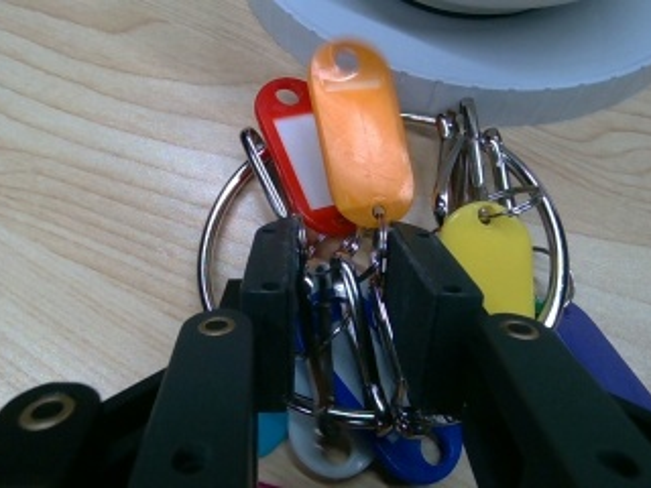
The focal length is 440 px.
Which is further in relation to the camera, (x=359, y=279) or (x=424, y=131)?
(x=424, y=131)

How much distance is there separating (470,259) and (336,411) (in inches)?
1.57

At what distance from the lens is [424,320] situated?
0.243ft

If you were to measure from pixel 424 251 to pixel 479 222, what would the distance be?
0.056 ft

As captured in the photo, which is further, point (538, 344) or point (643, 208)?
point (643, 208)

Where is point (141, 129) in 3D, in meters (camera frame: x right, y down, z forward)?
(-0.056, -0.035, 0.132)

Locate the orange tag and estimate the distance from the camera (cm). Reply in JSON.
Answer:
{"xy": [361, 133], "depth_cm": 9.8}

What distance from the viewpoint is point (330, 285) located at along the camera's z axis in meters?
0.09

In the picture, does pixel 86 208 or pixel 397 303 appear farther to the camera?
pixel 86 208

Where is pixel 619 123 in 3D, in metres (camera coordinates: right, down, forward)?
(0.091, -0.037, 0.140)

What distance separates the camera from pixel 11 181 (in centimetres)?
12.3

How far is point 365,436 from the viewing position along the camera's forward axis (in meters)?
0.09

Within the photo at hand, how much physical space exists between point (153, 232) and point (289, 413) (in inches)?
2.48

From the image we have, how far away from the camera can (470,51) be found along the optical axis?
130 millimetres

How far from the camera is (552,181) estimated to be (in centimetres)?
13.0

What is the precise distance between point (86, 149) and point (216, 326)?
3.55 inches

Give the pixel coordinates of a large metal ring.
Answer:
(214, 216)

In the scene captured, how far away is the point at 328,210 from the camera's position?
0.10 m

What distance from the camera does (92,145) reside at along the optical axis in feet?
0.42
